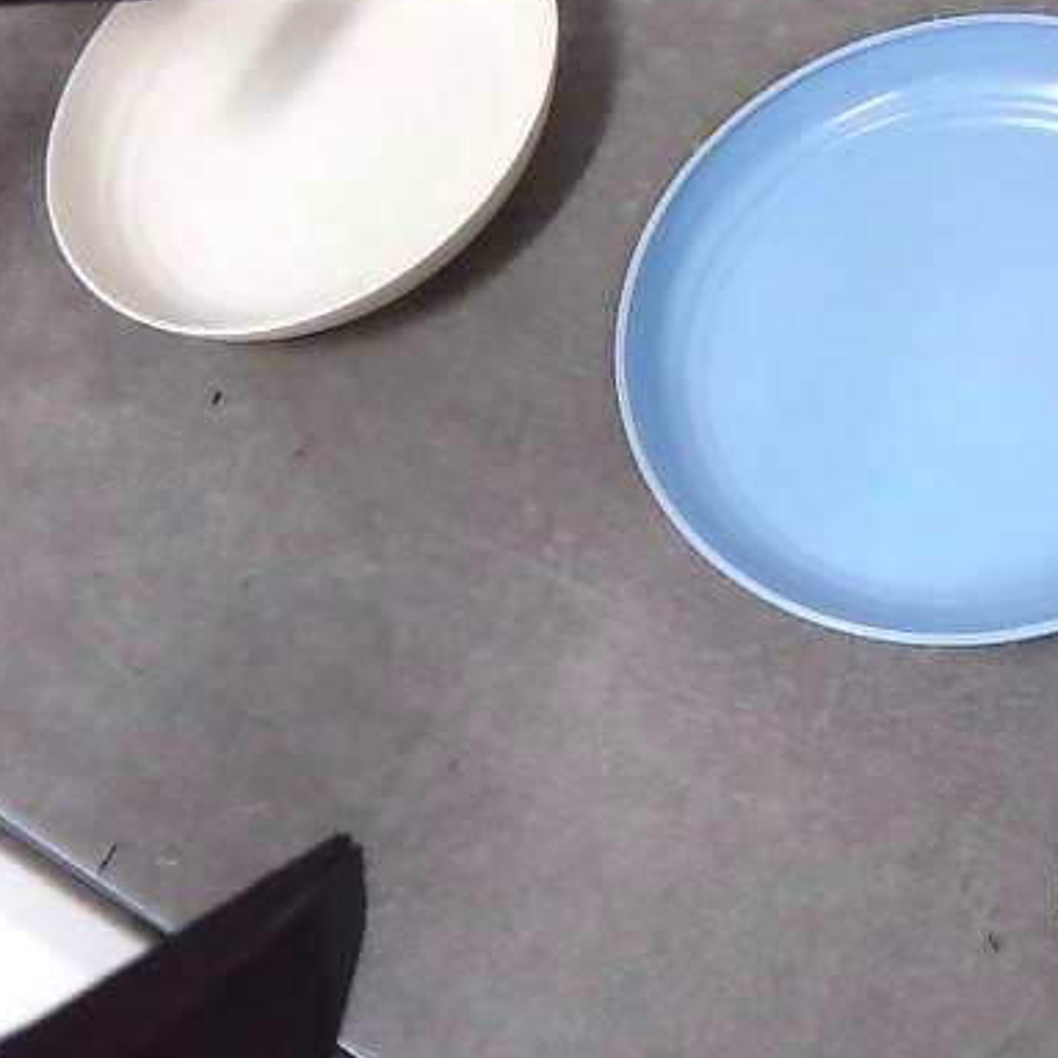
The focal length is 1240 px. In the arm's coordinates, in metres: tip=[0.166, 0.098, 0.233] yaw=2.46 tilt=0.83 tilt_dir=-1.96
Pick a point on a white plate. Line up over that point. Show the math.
White plate: at (288, 133)
Where the gripper would land: (959, 1027)
Error right in the image ≈ -0.221 m
Error up in the image ≈ 0.312 m
Image right, in the arm's axes = (cos(yaw), sin(yaw)) = (cos(2.46), sin(2.46)) = (-0.777, 0.630)
Image up, in the arm's axes = (-sin(yaw), cos(yaw)) = (-0.630, -0.777)
Move = error right · image right + error up · image up = -0.221 · (-0.777, 0.630) + 0.312 · (-0.630, -0.777) = (-0.025, -0.382) m
New position = tip + move = (0.166, 0.098) + (-0.025, -0.382) = (0.141, -0.284) m
Length of the move = √((-0.025)² + (-0.382)²) = 0.383 m
Already lined up (within 0.02 m)? 0.383 ≥ 0.02, so no
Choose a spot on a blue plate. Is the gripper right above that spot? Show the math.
Blue plate: at (982, 313)
Where the gripper would land: (959, 1027)
Error right in the image ≈ 0.022 m
Error up in the image ≈ 0.200 m
Image right, in the arm's axes = (cos(yaw), sin(yaw)) = (cos(2.46), sin(2.46)) = (-0.777, 0.630)
Image up, in the arm's axes = (-sin(yaw), cos(yaw)) = (-0.630, -0.777)
Move = error right · image right + error up · image up = 0.022 · (-0.777, 0.630) + 0.200 · (-0.630, -0.777) = (-0.143, -0.142) m
New position = tip + move = (0.166, 0.098) + (-0.143, -0.142) = (0.023, -0.044) m
Length of the move = √((-0.143)² + (-0.142)²) = 0.202 m
Lined up (within 0.02 m)? 0.202 ≥ 0.02, so no
